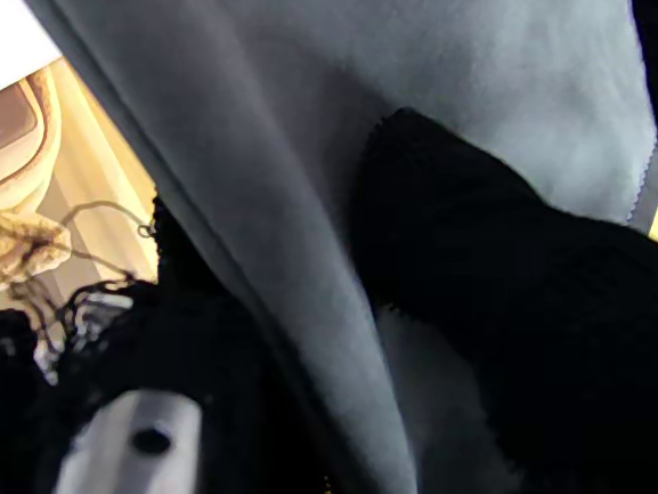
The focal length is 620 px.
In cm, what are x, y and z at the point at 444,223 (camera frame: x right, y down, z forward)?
(1.4, -0.3, 8.2)

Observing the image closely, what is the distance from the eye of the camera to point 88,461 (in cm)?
5.8

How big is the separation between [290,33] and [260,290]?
0.04m

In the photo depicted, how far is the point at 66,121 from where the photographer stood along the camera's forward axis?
0.49 metres

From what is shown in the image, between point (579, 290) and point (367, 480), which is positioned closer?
point (579, 290)

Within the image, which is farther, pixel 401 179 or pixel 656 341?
pixel 401 179

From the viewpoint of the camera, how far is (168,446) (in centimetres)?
6.0

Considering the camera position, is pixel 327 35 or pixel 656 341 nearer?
pixel 656 341

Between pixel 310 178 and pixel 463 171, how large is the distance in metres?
0.02

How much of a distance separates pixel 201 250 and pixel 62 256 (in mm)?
441

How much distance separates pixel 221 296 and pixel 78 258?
0.44 metres

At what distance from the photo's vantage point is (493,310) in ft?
0.24

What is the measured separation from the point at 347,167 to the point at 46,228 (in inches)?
17.53

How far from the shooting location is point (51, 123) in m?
0.48

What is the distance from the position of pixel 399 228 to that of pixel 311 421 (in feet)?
0.09

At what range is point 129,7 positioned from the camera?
71 millimetres

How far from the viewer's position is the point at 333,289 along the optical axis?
0.284 feet

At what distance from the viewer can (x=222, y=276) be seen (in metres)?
0.08

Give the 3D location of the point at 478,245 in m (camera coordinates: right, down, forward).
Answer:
(0.017, 0.000, 0.078)

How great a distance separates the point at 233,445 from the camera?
6.3 cm

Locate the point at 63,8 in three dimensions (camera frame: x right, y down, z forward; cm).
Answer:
(-3.0, -2.7, 6.8)
